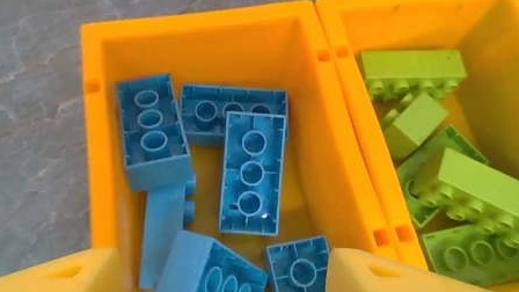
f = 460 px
Q: Packing a shelf left to right in the order shown in the photo, does the blue brick seen at column 206, row 282 go in after or before the green lego seen at column 476, row 192?
A: Before.
Q: If the arm is centered on the green lego seen at column 476, row 192 and needs to be centered on the blue brick seen at column 206, row 282, does it move right or left in the camera view?
A: Left.
